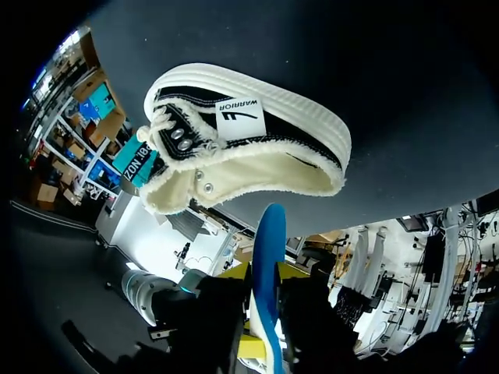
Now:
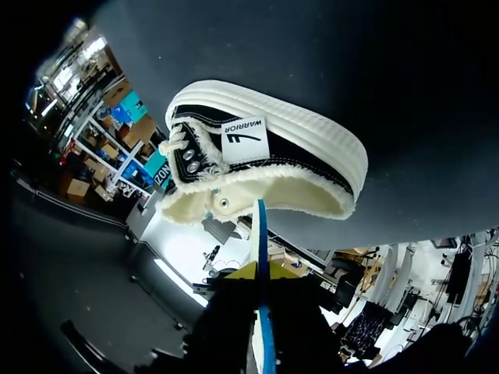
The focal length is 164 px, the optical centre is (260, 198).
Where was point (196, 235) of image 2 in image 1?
[166, 234]
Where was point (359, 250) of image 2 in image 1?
[329, 238]
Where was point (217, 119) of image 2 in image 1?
[208, 99]
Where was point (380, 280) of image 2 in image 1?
[354, 265]
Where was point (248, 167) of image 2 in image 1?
[247, 142]
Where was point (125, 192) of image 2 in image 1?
[92, 195]
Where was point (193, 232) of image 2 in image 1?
[162, 231]
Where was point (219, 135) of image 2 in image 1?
[212, 114]
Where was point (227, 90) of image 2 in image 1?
[218, 73]
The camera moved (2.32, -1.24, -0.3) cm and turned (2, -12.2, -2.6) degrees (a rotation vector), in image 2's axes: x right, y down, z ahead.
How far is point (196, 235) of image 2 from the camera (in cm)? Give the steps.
Match in image 1: (166, 234)
Lens distortion: too large to triangulate
Depth ≈ 328.3 cm
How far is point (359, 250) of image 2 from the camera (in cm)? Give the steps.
Match in image 1: (329, 238)
Lens distortion: too large to triangulate
Depth ≈ 145.4 cm
